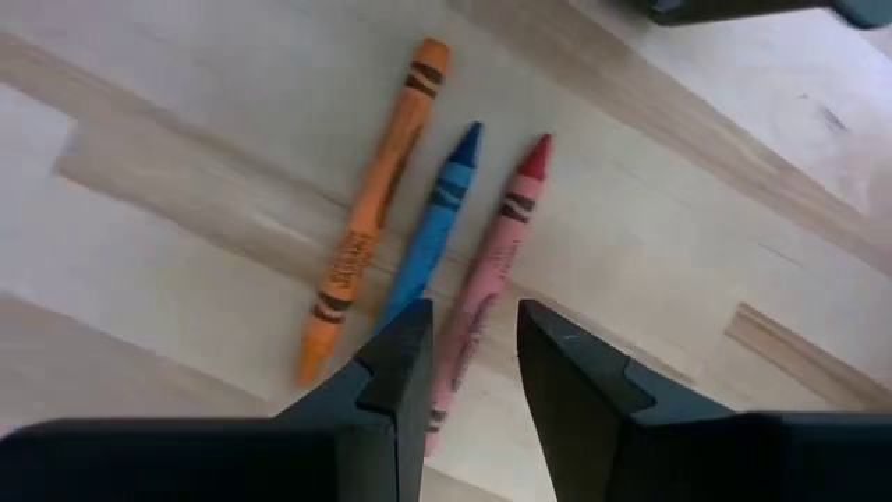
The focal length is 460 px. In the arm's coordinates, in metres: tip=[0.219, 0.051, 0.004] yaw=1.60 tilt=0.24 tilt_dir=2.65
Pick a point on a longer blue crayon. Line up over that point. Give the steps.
Longer blue crayon: pixel (425, 248)
Where the gripper would land: (474, 305)
Offset right in the image ~ -0.014 m
Offset up in the image ~ 0.015 m
Image right, in the arm's axes = (cos(yaw), sin(yaw)) = (cos(1.60), sin(1.60)) = (-0.029, 1.000)
Image up, in the arm's axes = (-sin(yaw), cos(yaw)) = (-1.000, -0.029)
Move = offset right * image right + offset up * image up = -0.014 * (-0.029, 1.000) + 0.015 * (-1.000, -0.029) = (-0.015, -0.014) m
Target = tip + move = (0.219, 0.051) + (-0.015, -0.014) = (0.204, 0.037) m
Distance to move = sqrt((-0.015)**2 + (-0.014)**2) = 0.021 m
Lined up to begin with (within 0.02 m)? 0.021 >= 0.02, so no
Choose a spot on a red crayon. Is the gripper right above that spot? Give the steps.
Red crayon: pixel (460, 339)
Where the gripper would land: (474, 305)
Offset right in the image ~ -0.004 m
Offset up in the image ~ -0.010 m
Image right, in the arm's axes = (cos(yaw), sin(yaw)) = (cos(1.60), sin(1.60)) = (-0.029, 1.000)
Image up, in the arm's axes = (-sin(yaw), cos(yaw)) = (-1.000, -0.029)
Move = offset right * image right + offset up * image up = -0.004 * (-0.029, 1.000) + (-0.010) * (-1.000, -0.029) = (0.010, -0.004) m
Target = tip + move = (0.219, 0.051) + (0.010, -0.004) = (0.229, 0.047) m
Distance to move = sqrt(0.010**2 + (-0.004)**2) = 0.011 m
Lined up (within 0.02 m)? 0.011 < 0.02, so yes
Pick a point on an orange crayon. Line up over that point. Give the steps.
Orange crayon: pixel (410, 116)
Where the gripper would land: (474, 305)
Offset right in the image ~ -0.018 m
Offset up in the image ~ 0.050 m
Image right, in the arm's axes = (cos(yaw), sin(yaw)) = (cos(1.60), sin(1.60)) = (-0.029, 1.000)
Image up, in the arm's axes = (-sin(yaw), cos(yaw)) = (-1.000, -0.029)
Move = offset right * image right + offset up * image up = -0.018 * (-0.029, 1.000) + 0.050 * (-1.000, -0.029) = (-0.049, -0.019) m
Target = tip + move = (0.219, 0.051) + (-0.049, -0.019) = (0.170, 0.032) m
Distance to move = sqrt((-0.049)**2 + (-0.019)**2) = 0.053 m
Lined up to begin with (within 0.02 m)? 0.053 >= 0.02, so no
